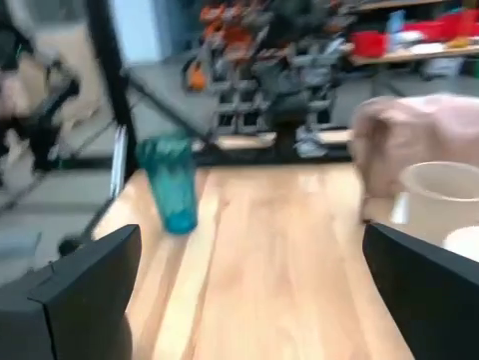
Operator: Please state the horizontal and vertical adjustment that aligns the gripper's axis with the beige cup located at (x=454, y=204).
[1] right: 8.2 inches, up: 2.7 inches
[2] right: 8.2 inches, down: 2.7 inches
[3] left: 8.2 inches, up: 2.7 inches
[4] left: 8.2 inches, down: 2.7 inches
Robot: 2
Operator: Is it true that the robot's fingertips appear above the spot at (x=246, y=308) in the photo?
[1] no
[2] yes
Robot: 2
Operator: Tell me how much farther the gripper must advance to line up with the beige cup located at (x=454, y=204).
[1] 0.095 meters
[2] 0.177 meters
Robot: 2
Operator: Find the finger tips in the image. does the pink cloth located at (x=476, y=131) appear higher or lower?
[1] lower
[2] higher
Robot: 2
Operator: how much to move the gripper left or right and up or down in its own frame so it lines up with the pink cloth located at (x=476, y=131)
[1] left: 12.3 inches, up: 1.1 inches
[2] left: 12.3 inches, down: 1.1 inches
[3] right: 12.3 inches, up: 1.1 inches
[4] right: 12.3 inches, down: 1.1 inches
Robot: 4
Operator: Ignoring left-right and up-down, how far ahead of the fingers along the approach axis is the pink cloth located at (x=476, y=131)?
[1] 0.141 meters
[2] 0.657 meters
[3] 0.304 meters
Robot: 3
